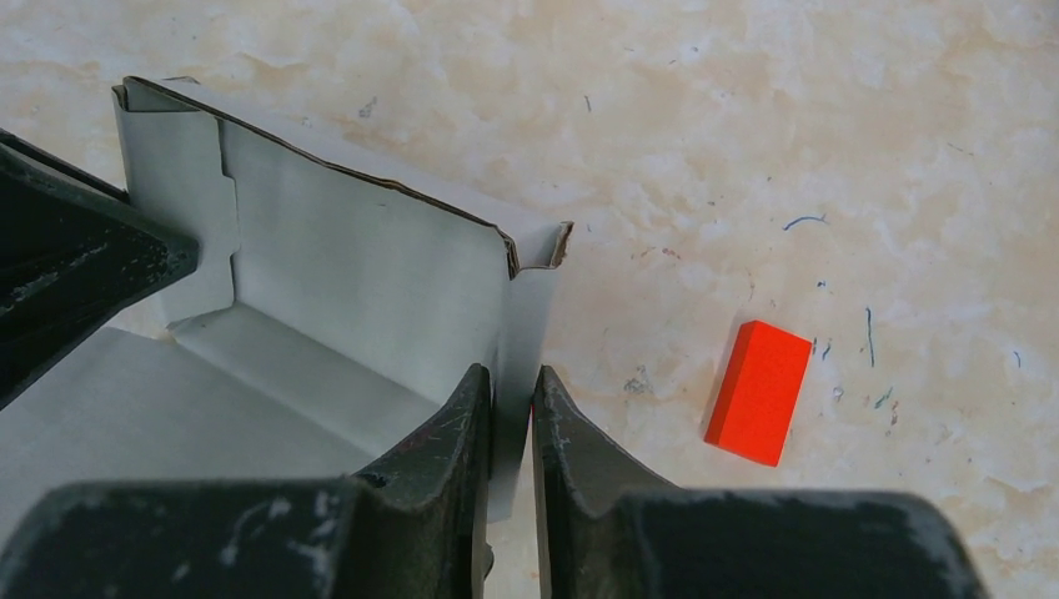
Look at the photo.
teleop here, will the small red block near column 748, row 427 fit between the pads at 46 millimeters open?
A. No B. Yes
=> B
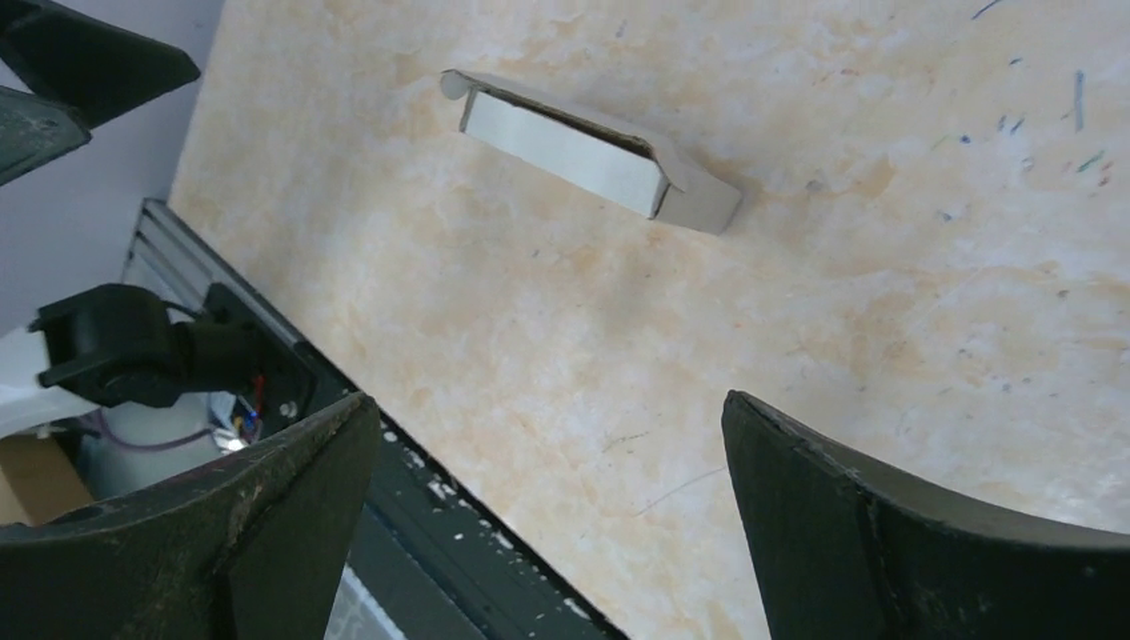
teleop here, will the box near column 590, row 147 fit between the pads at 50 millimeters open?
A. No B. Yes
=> B
